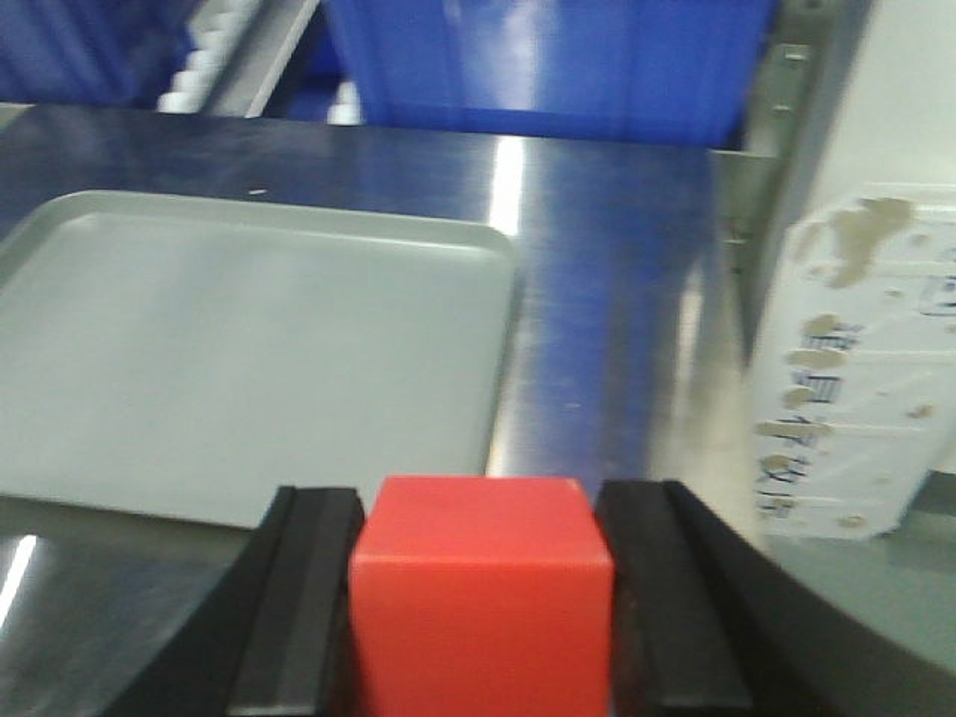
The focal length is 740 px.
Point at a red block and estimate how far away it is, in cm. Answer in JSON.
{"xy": [481, 605], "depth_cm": 9.1}
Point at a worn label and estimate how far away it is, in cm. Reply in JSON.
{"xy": [817, 359], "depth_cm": 94.0}
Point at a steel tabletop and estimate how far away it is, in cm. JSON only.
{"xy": [628, 299], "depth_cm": 45.2}
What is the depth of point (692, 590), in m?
0.09
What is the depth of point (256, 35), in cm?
75.4
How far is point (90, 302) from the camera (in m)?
0.47
